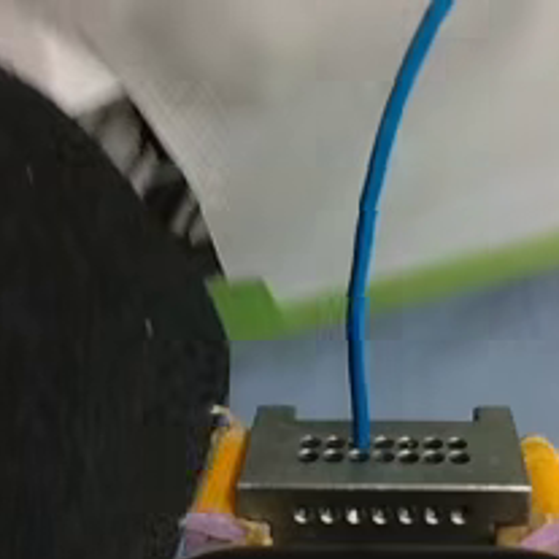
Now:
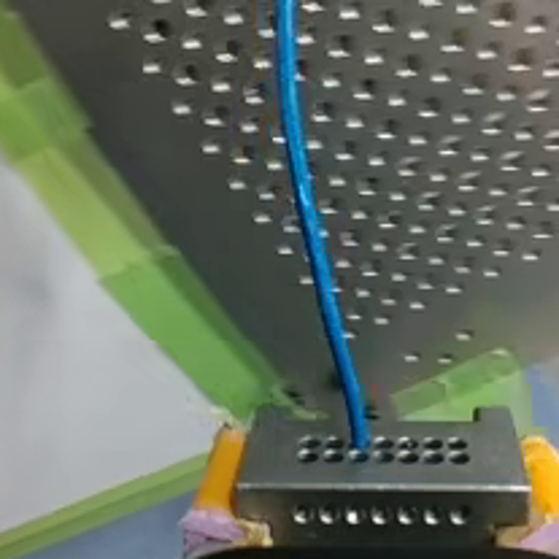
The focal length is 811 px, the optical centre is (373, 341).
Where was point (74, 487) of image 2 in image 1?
[433, 243]
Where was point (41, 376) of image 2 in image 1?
[462, 105]
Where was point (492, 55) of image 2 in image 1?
out of view
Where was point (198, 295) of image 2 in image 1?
out of view
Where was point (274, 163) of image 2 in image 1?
out of view
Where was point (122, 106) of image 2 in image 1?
out of view
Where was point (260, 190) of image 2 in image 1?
out of view
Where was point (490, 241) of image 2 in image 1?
out of view
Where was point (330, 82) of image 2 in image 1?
out of view
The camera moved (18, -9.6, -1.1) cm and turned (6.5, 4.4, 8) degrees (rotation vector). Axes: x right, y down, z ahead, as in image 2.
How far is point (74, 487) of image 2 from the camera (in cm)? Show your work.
Match in image 1: (433, 243)
Lens distortion: small
Without the rotation = (433, 243) rotated by (-6.5, -4.4, -8) degrees = (363, 332)
Disparity in x = 363 − 74 = 289 px
Pixels from centre = 363 − 373 = -10 px
Depth = (focal length × move right − pixels from centre × move ahead) ÷ disparity = (811 × 18 − (-10) × (-1.1)) ÷ 289 = (14598 − 11) ÷ 289 = 14587 ÷ 289 = 50.5 cm
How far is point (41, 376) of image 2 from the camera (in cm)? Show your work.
Match in image 1: (462, 105)
Lens distortion: small
Without the rotation = (462, 105) rotated by (-6.5, -4.4, -8) degrees = (372, 197)
Disparity in x = 372 − 41 = 331 px
Pixels from centre = 372 − 373 = -1 px
Depth = (focal length × move right − pixels from centre × move ahead) ÷ disparity = (811 × 18 − (-1) × (-1.1)) ÷ 331 = (14598 − 1.1) ÷ 331 = 14596.9 ÷ 331 = 44.1 cm
